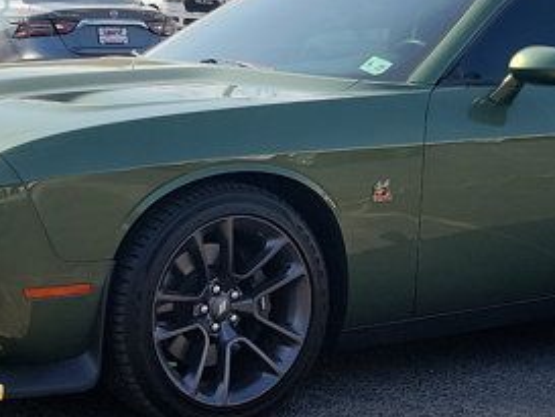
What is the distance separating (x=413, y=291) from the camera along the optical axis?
4.39 meters

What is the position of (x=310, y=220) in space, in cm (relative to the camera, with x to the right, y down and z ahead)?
(10, 4, 424)

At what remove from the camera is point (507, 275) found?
4.61 m

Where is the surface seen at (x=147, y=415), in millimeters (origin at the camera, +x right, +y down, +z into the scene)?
(-375, 600, 3968)

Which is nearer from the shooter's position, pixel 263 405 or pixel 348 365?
pixel 263 405

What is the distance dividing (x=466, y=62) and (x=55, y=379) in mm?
1762

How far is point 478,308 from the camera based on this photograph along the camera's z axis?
459cm

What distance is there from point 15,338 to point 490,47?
193 cm

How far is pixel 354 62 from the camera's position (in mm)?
4610

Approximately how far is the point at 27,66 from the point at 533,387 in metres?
2.12

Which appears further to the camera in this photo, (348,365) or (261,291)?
(348,365)

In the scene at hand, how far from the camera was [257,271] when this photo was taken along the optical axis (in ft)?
13.3

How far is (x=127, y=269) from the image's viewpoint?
3.80 meters

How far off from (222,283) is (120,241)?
1.24 feet

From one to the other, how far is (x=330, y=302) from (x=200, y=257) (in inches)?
21.0

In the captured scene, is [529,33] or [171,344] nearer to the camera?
[171,344]

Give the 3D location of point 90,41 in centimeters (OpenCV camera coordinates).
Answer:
(-158, -141, 1164)

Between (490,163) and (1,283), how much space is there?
1.69 metres

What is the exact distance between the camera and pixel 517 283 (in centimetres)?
465

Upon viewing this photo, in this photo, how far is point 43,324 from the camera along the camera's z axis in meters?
3.71

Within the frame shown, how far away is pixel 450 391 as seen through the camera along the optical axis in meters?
4.49
